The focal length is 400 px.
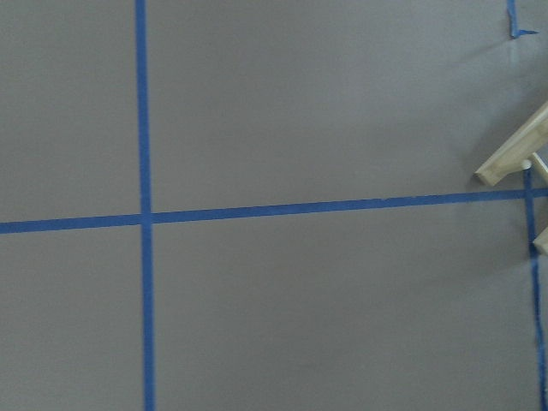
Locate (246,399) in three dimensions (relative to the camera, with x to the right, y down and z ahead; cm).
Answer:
(-2.7, 18.6, 38.5)

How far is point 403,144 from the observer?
0.42 m

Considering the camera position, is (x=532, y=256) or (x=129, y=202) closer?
(x=129, y=202)

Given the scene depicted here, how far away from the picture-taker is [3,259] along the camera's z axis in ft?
1.19

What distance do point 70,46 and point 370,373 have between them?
0.44 metres

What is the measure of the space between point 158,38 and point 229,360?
326 millimetres

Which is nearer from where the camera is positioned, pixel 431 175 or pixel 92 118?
pixel 92 118

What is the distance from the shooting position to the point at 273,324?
393 millimetres

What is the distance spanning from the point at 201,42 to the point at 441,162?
0.28 m

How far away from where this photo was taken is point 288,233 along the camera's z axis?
0.40 meters

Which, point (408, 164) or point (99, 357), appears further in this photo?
point (408, 164)

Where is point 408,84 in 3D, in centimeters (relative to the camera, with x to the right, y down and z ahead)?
(14.5, -13.3, 43.0)

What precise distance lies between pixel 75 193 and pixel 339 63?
0.968ft

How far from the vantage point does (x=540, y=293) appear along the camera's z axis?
17.10 inches

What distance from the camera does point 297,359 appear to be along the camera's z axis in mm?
394

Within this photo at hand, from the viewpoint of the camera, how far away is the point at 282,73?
41.1 centimetres

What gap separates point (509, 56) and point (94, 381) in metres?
0.55

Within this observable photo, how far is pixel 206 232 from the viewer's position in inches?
15.36

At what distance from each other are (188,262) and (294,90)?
0.672 feet

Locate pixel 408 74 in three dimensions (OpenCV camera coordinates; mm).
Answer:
(146, -144, 431)

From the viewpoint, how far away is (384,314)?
1.344 ft
